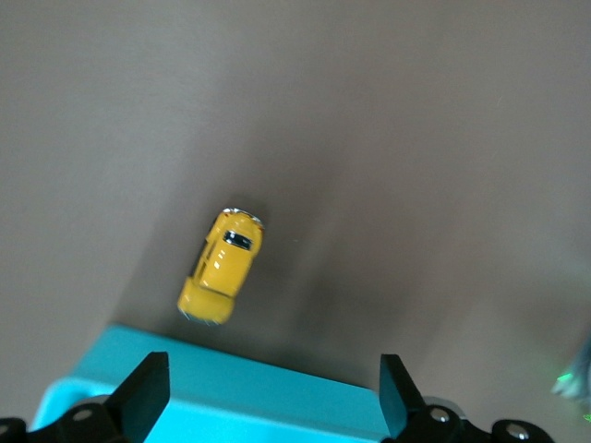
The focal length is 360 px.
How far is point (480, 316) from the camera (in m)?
0.43
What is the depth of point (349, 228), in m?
0.36
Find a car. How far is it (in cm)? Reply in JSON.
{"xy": [233, 242], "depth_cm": 28.8}
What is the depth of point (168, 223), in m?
0.31
